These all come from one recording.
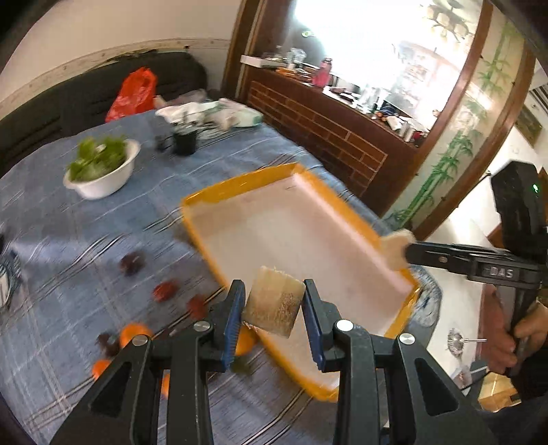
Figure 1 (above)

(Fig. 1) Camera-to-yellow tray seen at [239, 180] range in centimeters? It's roughly 32.7 cm from the lens.
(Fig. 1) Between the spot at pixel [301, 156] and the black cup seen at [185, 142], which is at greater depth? The spot at pixel [301, 156] is more distant.
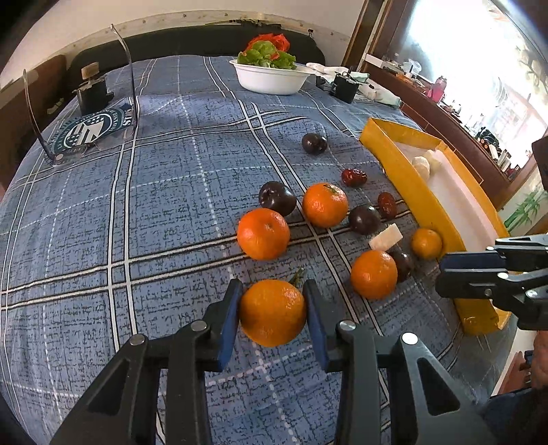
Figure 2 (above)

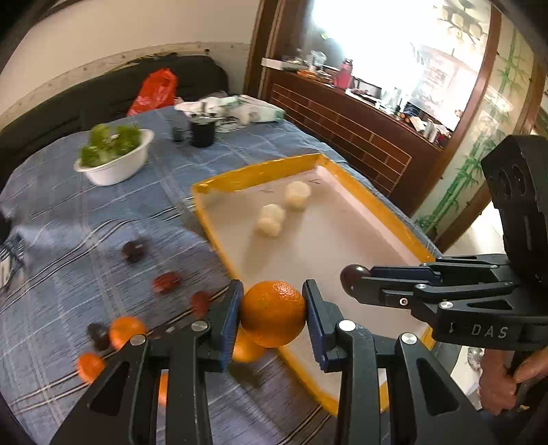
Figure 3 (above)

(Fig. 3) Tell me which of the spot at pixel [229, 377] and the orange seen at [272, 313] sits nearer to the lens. The orange seen at [272, 313], by the look of it.
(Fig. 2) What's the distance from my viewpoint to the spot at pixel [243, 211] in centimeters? I'd say 16.4 cm.
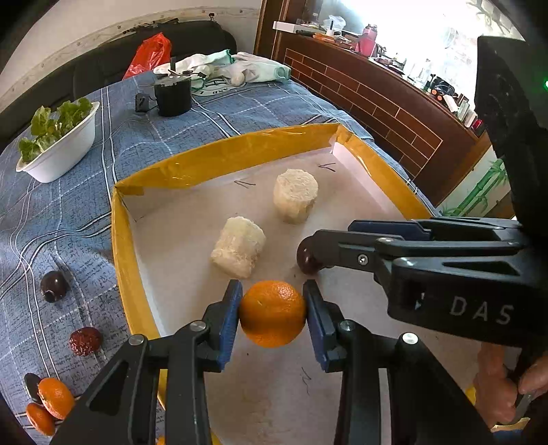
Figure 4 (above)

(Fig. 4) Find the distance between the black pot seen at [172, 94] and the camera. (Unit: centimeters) That's 22.5 cm.
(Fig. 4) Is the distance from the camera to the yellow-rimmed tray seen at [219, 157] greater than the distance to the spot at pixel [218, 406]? yes
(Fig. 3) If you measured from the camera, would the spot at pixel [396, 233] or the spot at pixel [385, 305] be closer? That's the spot at pixel [385, 305].
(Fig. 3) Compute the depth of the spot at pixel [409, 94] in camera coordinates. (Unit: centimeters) The depth is 69.4 cm.
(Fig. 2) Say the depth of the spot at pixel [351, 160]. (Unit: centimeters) The camera is 24.4 cm from the spot at pixel [351, 160].
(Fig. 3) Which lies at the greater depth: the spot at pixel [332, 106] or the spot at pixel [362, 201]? The spot at pixel [332, 106] sits farther back.
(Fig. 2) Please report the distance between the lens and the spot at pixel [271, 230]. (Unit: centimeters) Looks like 12.8 cm.
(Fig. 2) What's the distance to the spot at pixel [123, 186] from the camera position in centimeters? Maybe 15.1 cm.
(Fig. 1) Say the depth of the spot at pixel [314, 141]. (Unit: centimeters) Close to 101.0 cm.
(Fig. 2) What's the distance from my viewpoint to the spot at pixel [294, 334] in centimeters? I'd say 9.8 cm.
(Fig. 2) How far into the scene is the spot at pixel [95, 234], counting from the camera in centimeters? It's about 12.1 cm away.
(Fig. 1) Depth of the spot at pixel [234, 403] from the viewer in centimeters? About 16.5 cm from the camera.
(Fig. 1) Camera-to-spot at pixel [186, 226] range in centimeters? Looks like 29.0 cm.
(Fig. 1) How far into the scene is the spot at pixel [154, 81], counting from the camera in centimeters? That's 65.8 cm.
